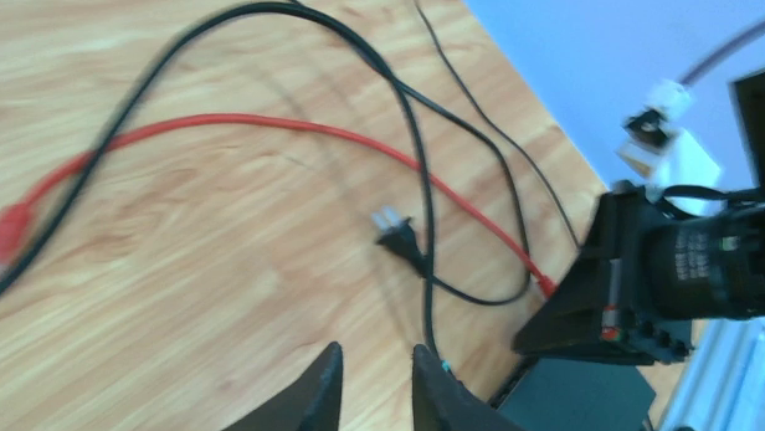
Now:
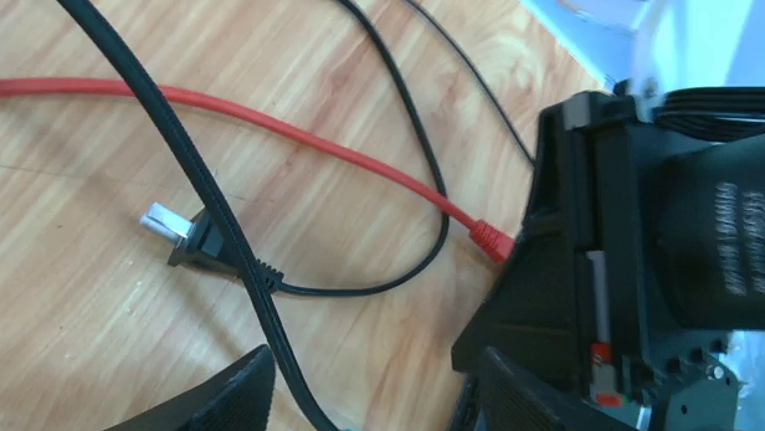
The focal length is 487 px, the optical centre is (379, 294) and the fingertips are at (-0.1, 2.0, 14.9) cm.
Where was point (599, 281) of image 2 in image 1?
[614, 274]
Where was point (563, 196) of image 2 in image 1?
[601, 239]
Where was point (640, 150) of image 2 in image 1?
[644, 220]
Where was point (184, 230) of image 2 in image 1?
[395, 223]
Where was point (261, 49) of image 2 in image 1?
[445, 158]
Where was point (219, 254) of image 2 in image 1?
[408, 242]
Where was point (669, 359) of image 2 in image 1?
[647, 320]
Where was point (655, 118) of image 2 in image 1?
[655, 201]
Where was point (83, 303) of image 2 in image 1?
[329, 247]
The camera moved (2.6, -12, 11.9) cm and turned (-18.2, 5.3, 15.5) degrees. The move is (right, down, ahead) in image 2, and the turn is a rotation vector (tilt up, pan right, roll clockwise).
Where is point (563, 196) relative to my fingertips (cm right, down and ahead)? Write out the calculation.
In image 1: (601, 239)
Lens distortion: small
With the camera's turn undone = (601, 239) rotated by (18.2, -5.3, -15.5) degrees = (524, 19)
Shift in y = 19 − 196 = -177 px
Pixels from centre = 19 − 294 = -275 px
Depth = (focal length × move down − pixels from centre × move ahead) ÷ shift = (487 × (-12) − (-275) × 11.9) ÷ (-177) = (-5844 − (-3272.5)) ÷ (-177) = -2571.5 ÷ (-177) = 14.5 cm
Right of the camera = (x − centre x) × depth ÷ focal length = (563 − 379) × 14.5 ÷ 487 = 5.5 cm
Down from the camera = (y − centre y) × depth ÷ focal length = (196 − 294) × 14.5 ÷ 487 = -2.9 cm
Offset = (right, down, depth) − fingertips = (5.5, -2.9, 14.5) − (-0.1, 2.0, 14.9) = (5.6, -4.9, -0.4) cm
Between the fingers? no
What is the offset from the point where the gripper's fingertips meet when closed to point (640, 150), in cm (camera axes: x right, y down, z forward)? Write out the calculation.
In image 1: (644, 220)
Lens distortion: small
With the camera's turn undone = (644, 220) rotated by (18.2, -5.3, -15.5) degrees = (565, -15)
Shift in y = -15 − 150 = -165 px
Pixels from centre = -15 − 294 = -309 px
Depth = (focal length × move down − pixels from centre × move ahead) ÷ shift = (487 × (-12) − (-309) × 11.9) ÷ (-165) = (-5844 − (-3677.1)) ÷ (-165) = -2166.9 ÷ (-165) = 13.1 cm
Right of the camera = (x − centre x) × depth ÷ focal length = (640 − 379) × 13.1 ÷ 487 = 7.0 cm
Down from the camera = (y − centre y) × depth ÷ focal length = (150 − 294) × 13.1 ÷ 487 = -3.9 cm
Offset = (right, down, depth) − fingertips = (7.0, -3.9, 13.1) − (-0.1, 2.0, 14.9) = (7.1, -5.9, -1.8) cm
Between the fingers? no
